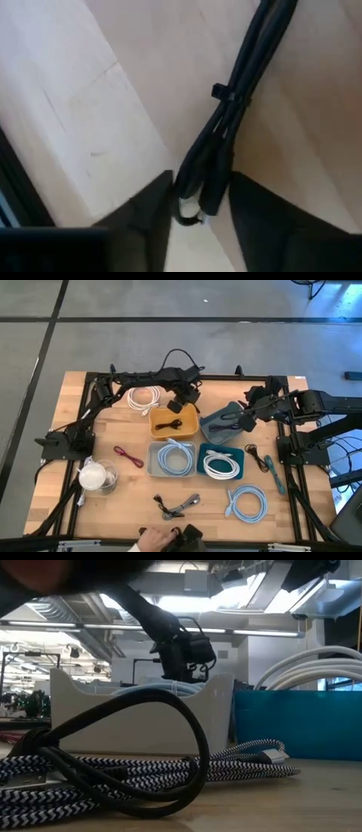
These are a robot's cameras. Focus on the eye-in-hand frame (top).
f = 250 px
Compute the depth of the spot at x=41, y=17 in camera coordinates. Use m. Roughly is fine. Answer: 0.13 m
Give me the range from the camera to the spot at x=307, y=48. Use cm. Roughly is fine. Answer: 10 cm
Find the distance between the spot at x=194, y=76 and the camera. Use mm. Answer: 113 mm
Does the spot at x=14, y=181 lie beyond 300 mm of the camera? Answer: no
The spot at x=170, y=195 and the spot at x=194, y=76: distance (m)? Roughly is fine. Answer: 0.06 m
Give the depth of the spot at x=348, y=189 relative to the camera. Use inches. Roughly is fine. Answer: 4 in
